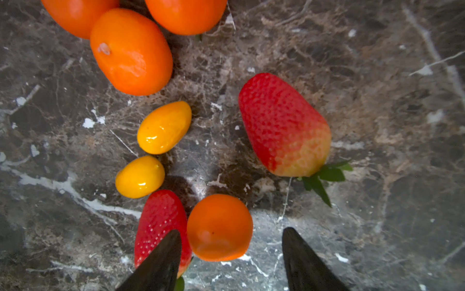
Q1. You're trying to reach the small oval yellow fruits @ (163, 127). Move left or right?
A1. left

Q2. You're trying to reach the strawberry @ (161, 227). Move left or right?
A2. left

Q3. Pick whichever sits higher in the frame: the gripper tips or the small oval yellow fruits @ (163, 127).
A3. the small oval yellow fruits @ (163, 127)

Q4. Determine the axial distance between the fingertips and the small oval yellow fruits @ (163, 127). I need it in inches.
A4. 1.2in

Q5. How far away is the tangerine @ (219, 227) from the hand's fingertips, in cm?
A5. 0.8cm

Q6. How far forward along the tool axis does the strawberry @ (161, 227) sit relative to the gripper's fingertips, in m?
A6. 0.013m

